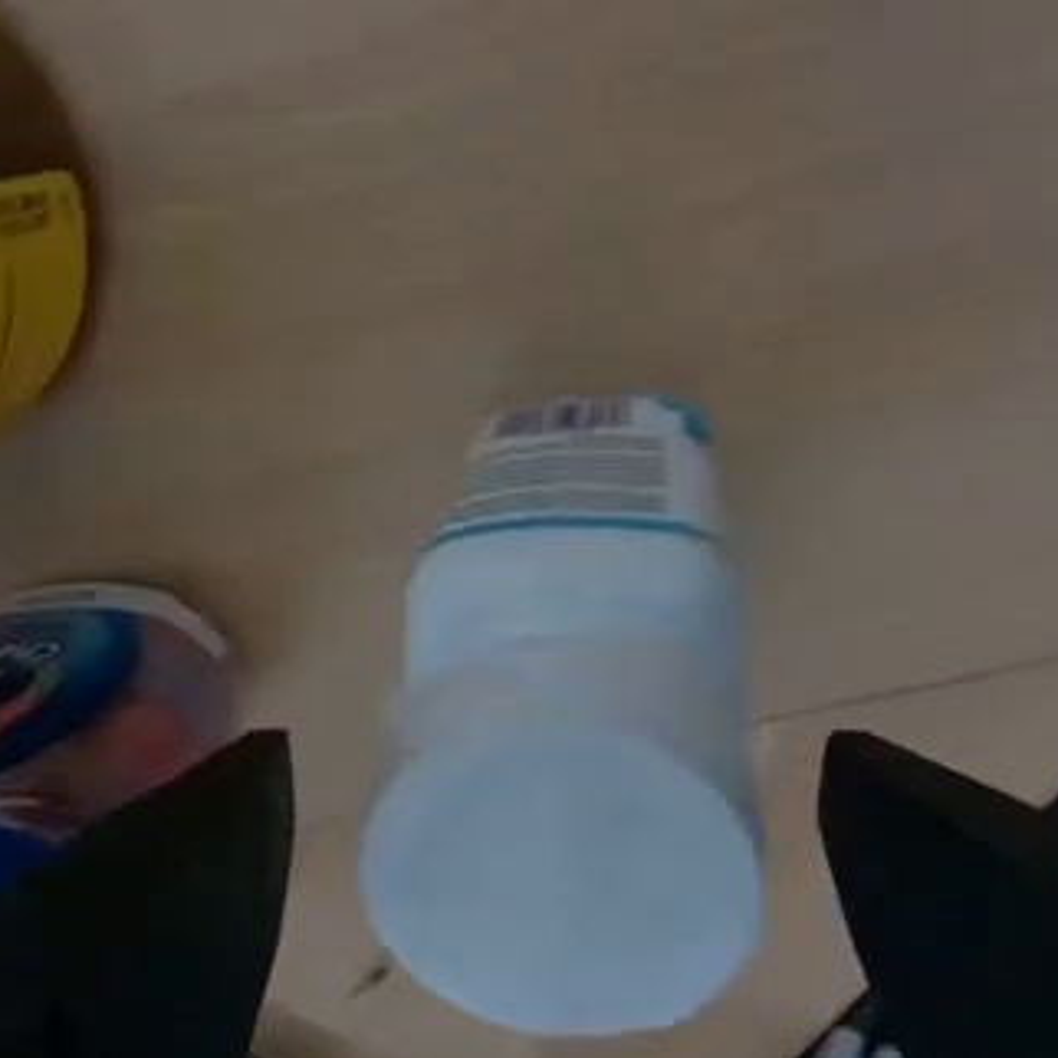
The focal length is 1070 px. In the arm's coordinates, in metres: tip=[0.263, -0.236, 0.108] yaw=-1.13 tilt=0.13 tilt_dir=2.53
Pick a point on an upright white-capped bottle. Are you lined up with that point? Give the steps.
Upright white-capped bottle: at (563, 773)
Where the gripper would land: (568, 786)
Error right in the picture: about 0.000 m
Error up in the picture: about 0.009 m
Picture right, in the arm's axes = (cos(yaw), sin(yaw)) = (cos(-1.13), sin(-1.13)) = (0.427, -0.904)
Picture up, in the arm's axes = (-sin(yaw), cos(yaw)) = (0.904, 0.427)
Move = error right * picture right + error up * picture up = 0.000 * (0.427, -0.904) + 0.009 * (0.904, 0.427) = (0.008, 0.004) m
New position = tip + move = (0.263, -0.236) + (0.008, 0.004) = (0.271, -0.232) m
Distance to move = sqrt(0.008^2 + 0.004^2) = 0.009 m
Lined up (within 0.02 m)? 0.009 < 0.02, so yes
